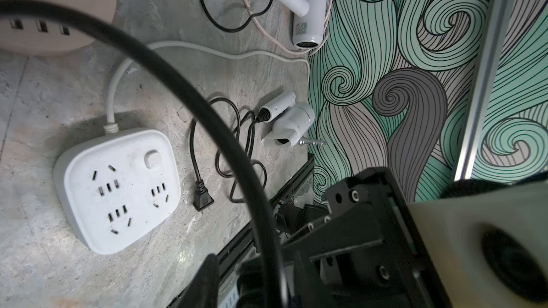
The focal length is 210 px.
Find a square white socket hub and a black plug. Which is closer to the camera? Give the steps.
Square white socket hub: at (116, 174), depth ≈ 19.0 cm
Black plug: at (204, 200), depth ≈ 30.1 cm
Compare the depths: 19.0 < 30.1
Closer to the camera: square white socket hub
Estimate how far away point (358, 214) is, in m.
0.121
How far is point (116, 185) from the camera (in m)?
0.191
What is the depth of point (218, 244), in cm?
36.5
